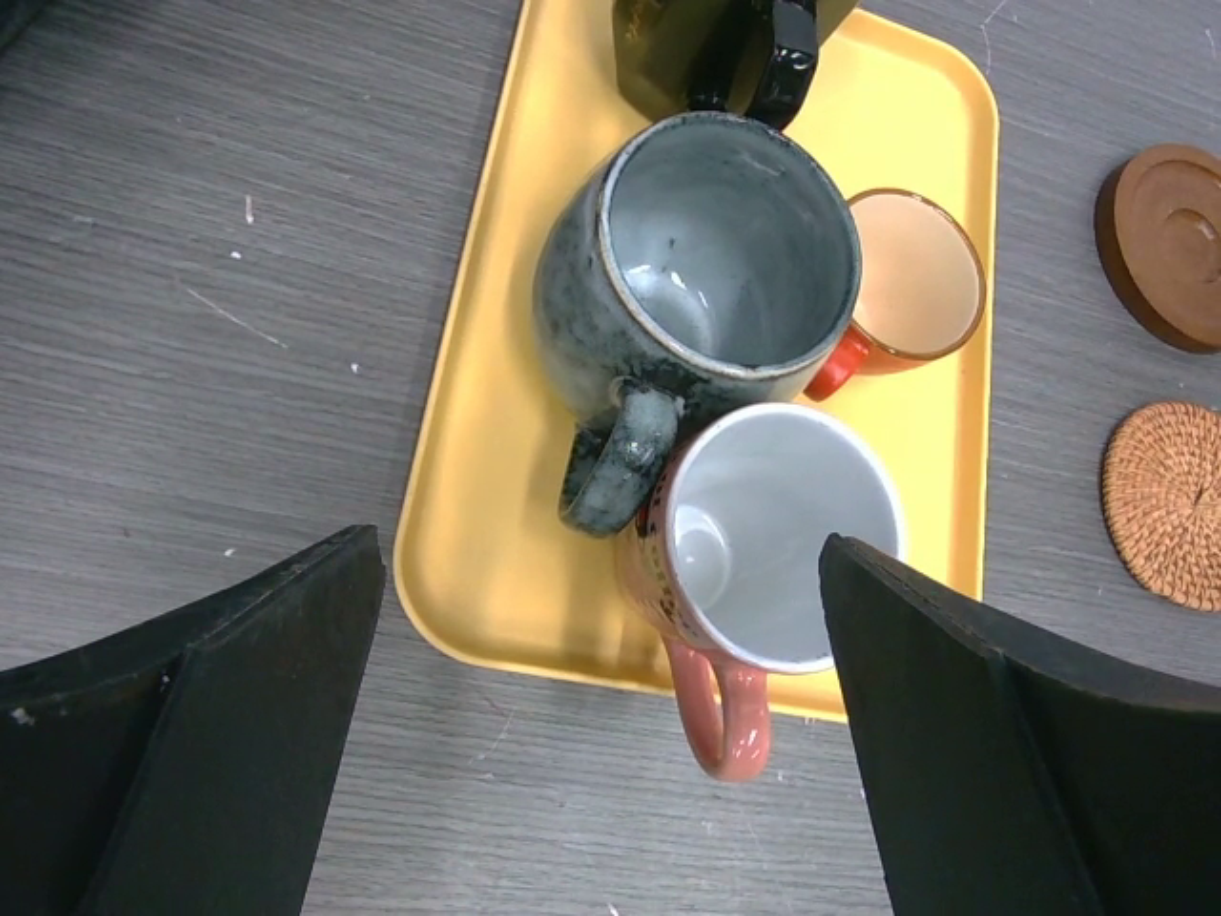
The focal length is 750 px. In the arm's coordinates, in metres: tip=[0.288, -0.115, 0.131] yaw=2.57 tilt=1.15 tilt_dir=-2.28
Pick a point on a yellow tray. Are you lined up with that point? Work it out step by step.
Yellow tray: at (510, 592)
Spot straight below the gripper: (503, 589)
Gap right in the image ≈ 0.003 m
Gap up in the image ≈ -0.001 m
Image right, in the arm's axes = (cos(yaw), sin(yaw)) = (cos(2.57), sin(2.57)) = (-0.841, 0.541)
Image up, in the arm's axes = (-sin(yaw), cos(yaw)) = (-0.541, -0.841)
Move = gap right × image right + gap up × image up = 0.003 × (-0.841, 0.541) + (-0.001) × (-0.541, -0.841) = (-0.002, 0.002) m
New position = tip + move = (0.288, -0.115) + (-0.002, 0.002) = (0.286, -0.113) m
Length of the move = √((-0.002)² + 0.002²) = 0.003 m
Lined up (within 0.02 m)? 0.003 < 0.02, so yes
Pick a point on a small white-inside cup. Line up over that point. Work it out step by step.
Small white-inside cup: at (777, 478)
Spot straight below the gripper: (503, 589)
Gap right in the image ≈ 0.074 m
Gap up in the image ≈ 0.032 m
Image right, in the arm's axes = (cos(yaw), sin(yaw)) = (cos(2.57), sin(2.57)) = (-0.841, 0.541)
Image up, in the arm's axes = (-sin(yaw), cos(yaw)) = (-0.541, -0.841)
Move = gap right × image right + gap up × image up = 0.074 × (-0.841, 0.541) + 0.032 × (-0.541, -0.841) = (-0.080, 0.013) m
New position = tip + move = (0.288, -0.115) + (-0.080, 0.013) = (0.208, -0.102) m
Length of the move = √((-0.080)² + 0.013²) = 0.081 m
Lined up before the move (within 0.02 m)? 0.081 ≥ 0.02, so no
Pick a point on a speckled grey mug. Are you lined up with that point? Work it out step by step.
Speckled grey mug: at (697, 281)
Spot straight below the gripper: (503, 589)
Gap right in the image ≈ 0.065 m
Gap up in the image ≈ 0.115 m
Image right, in the arm's axes = (cos(yaw), sin(yaw)) = (cos(2.57), sin(2.57)) = (-0.841, 0.541)
Image up, in the arm's axes = (-sin(yaw), cos(yaw)) = (-0.541, -0.841)
Move = gap right × image right + gap up × image up = 0.065 × (-0.841, 0.541) + 0.115 × (-0.541, -0.841) = (-0.117, -0.062) m
New position = tip + move = (0.288, -0.115) + (-0.117, -0.062) = (0.171, -0.177) m
Length of the move = √((-0.117)² + (-0.062)²) = 0.132 m
Lined up (within 0.02 m)? 0.132 ≥ 0.02, so no
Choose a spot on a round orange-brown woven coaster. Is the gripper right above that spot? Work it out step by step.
Round orange-brown woven coaster: at (1164, 453)
Spot straight below the gripper: (503, 589)
Gap right in the image ≈ 0.302 m
Gap up in the image ≈ 0.070 m
Image right, in the arm's axes = (cos(yaw), sin(yaw)) = (cos(2.57), sin(2.57)) = (-0.841, 0.541)
Image up, in the arm's axes = (-sin(yaw), cos(yaw)) = (-0.541, -0.841)
Move = gap right × image right + gap up × image up = 0.302 × (-0.841, 0.541) + 0.070 × (-0.541, -0.841) = (-0.292, 0.105) m
New position = tip + move = (0.288, -0.115) + (-0.292, 0.105) = (-0.004, -0.010) m
Length of the move = √((-0.292)² + 0.105²) = 0.310 m
Lined up (within 0.02 m)? 0.310 ≥ 0.02, so no
